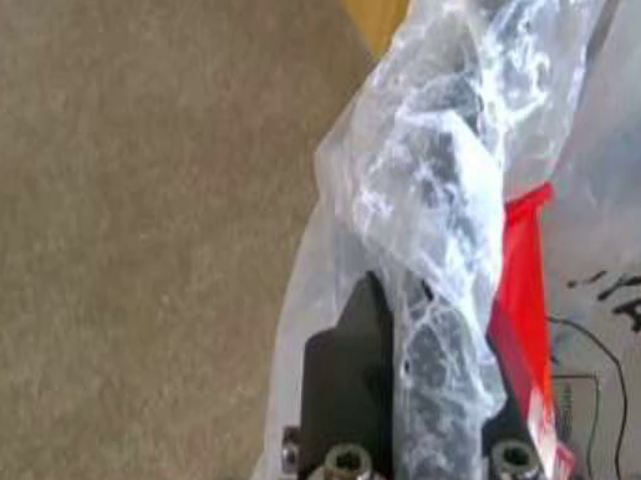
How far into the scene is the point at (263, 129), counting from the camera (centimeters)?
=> Roughly 72.1 cm from the viewpoint.
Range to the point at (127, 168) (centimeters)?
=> 66.3 cm or so.
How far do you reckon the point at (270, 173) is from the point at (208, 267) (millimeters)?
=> About 120 mm apart.
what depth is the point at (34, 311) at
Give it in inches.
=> About 22.3 in.
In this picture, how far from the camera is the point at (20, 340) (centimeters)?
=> Estimated at 55.1 cm.
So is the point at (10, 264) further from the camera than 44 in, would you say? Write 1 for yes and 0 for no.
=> 0
